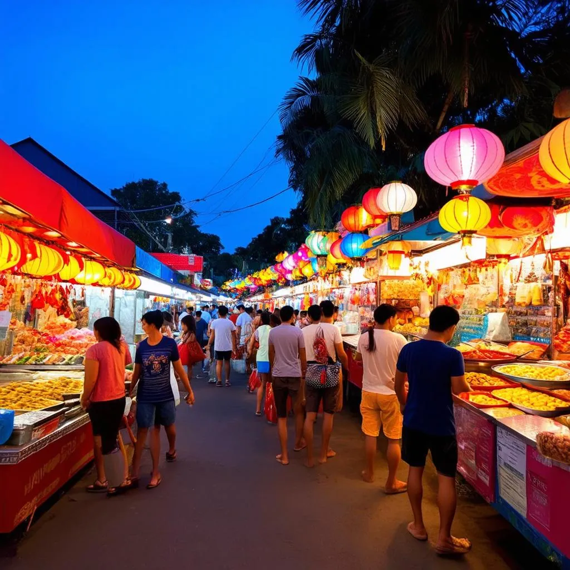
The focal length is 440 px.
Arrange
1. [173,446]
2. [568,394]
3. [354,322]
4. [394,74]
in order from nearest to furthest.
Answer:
[568,394], [173,446], [394,74], [354,322]

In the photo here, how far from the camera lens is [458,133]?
469 centimetres

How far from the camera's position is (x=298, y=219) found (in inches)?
1074

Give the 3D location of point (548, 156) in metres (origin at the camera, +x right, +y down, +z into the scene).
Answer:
(2.08, -1.02, 3.49)

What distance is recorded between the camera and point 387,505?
4.31m

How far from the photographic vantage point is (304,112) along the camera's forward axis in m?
16.7

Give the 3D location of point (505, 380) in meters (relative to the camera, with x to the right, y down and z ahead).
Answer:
(2.48, 1.07, 4.96)

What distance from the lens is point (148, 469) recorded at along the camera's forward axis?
5262 millimetres

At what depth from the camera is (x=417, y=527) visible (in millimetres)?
3684

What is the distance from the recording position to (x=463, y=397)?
4.59m

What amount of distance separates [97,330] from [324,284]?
425 inches

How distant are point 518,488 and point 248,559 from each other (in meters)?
2.11

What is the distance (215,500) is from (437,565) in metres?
2.11

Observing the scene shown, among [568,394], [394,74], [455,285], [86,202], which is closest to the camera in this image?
[568,394]

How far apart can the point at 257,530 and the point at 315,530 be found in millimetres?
494

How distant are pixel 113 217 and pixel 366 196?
63.7 ft

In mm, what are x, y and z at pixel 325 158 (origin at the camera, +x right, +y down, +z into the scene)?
(1218, -3753, 13117)

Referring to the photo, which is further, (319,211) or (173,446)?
(319,211)

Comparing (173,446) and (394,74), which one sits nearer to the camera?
(173,446)

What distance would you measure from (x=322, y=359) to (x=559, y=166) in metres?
3.26

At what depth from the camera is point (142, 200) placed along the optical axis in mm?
36812

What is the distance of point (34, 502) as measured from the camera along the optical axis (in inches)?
148

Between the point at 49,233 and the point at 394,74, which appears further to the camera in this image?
the point at 394,74
